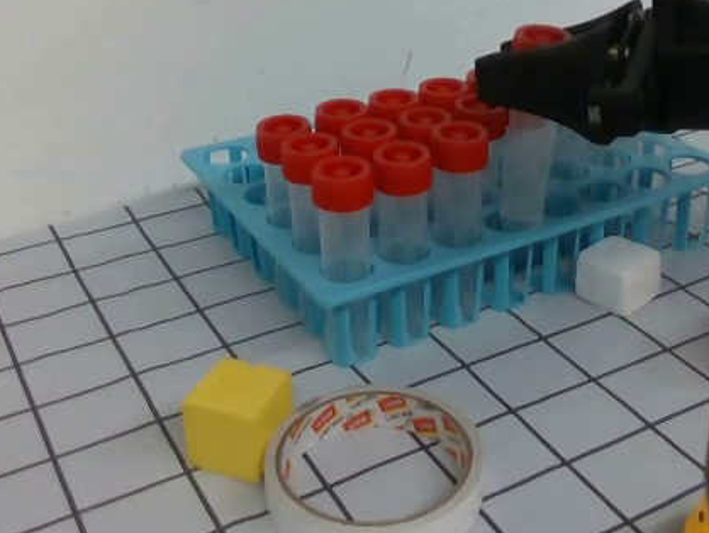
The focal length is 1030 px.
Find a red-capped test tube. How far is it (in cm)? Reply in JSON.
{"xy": [304, 150], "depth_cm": 52.3}
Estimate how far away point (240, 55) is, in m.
0.725
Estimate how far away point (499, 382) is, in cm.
52.0
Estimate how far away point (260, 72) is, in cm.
73.8
